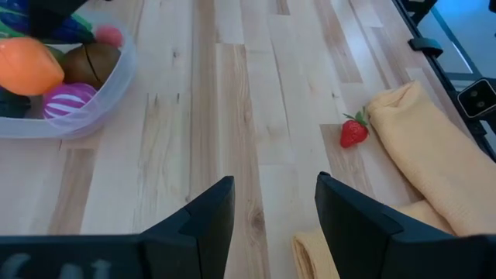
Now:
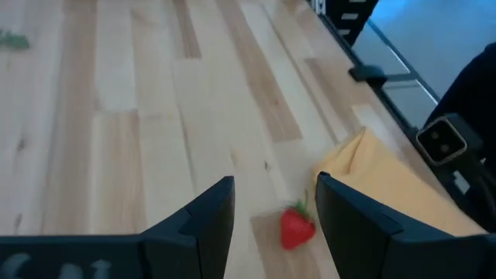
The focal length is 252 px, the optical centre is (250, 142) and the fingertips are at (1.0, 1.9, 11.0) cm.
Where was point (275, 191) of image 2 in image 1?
[338, 112]
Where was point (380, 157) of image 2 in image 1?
[423, 102]
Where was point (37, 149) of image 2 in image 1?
[184, 59]
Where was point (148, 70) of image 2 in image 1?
[251, 19]
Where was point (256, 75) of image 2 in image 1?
[330, 32]
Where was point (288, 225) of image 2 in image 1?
[348, 128]
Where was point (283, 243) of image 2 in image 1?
[341, 143]
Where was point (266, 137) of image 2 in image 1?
[335, 78]
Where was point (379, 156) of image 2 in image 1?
[422, 101]
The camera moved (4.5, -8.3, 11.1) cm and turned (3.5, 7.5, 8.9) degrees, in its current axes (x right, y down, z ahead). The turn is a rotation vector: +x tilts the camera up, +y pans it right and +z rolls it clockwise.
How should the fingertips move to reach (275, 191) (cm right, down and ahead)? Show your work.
In image 1: (338, 112)
Lens distortion: small
Without the rotation = (338, 112) rotated by (-3.5, -7.5, -8.9) degrees = (298, 118)
Disparity in y = 118 - 191 = -73 px
Pixels from centre = 118 - 142 = -24 px
Depth = (focal length * move down - pixels from centre * move ahead) / disparity = (252 * (-8.3) - (-24) * 11.1) / (-73) = (-2091.6 - (-266.4)) / (-73) = -1825.2 / (-73) = 25.0 cm
Right of the camera = (x - centre x) * depth / focal length = (275 - 250) * 25.0 / 252 = 2.5 cm
Down from the camera = (y - centre y) * depth / focal length = (191 - 142) * 25.0 / 252 = 4.9 cm
Offset = (right, down, depth) - fingertips = (2.5, 4.9, 25.0) - (1.0, 1.9, 11.0) = (1.5, 3.0, 14.0) cm
Between the fingers? no
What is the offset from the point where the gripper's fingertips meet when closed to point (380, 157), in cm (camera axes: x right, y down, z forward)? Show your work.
In image 1: (423, 102)
Lens distortion: small
Without the rotation = (423, 102) rotated by (-3.5, -7.5, -8.9) degrees = (371, 98)
Disparity in y = 98 - 157 = -59 px
Pixels from centre = 98 - 142 = -44 px
Depth = (focal length * move down - pixels from centre * move ahead) / disparity = (252 * (-8.3) - (-44) * 11.1) / (-59) = (-2091.6 - (-488.4)) / (-59) = -1603.2 / (-59) = 27.2 cm
Right of the camera = (x - centre x) * depth / focal length = (380 - 250) * 27.2 / 252 = 14.0 cm
Down from the camera = (y - centre y) * depth / focal length = (157 - 142) * 27.2 / 252 = 1.6 cm
Offset = (right, down, depth) - fingertips = (14.0, 1.6, 27.2) - (1.0, 1.9, 11.0) = (13.0, -0.3, 16.2) cm
Between the fingers? no
